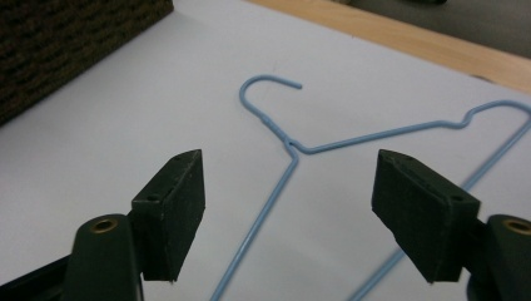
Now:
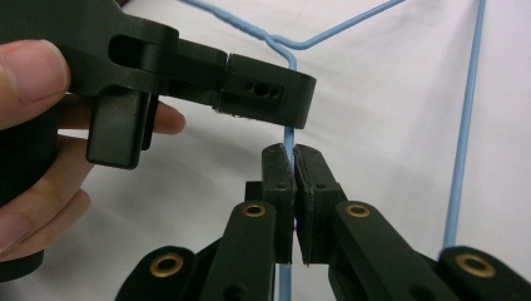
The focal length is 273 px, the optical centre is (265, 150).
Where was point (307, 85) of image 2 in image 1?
moved
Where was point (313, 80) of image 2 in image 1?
moved
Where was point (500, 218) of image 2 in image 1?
out of view
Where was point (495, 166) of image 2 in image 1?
hidden
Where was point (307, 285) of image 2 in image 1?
out of view
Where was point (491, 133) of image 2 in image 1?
hidden
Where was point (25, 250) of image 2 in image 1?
out of view
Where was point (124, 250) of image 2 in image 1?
out of view
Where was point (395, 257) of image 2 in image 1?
on the gripper
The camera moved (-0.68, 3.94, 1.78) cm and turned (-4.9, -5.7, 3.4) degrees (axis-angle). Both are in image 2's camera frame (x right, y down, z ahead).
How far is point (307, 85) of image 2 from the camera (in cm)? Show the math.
Same point in image 1: it moved, so can't triangulate
Estimated depth ~ 11.6 cm
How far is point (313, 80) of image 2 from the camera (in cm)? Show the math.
Same point in image 1: it moved, so can't triangulate
Estimated depth ~ 11.9 cm
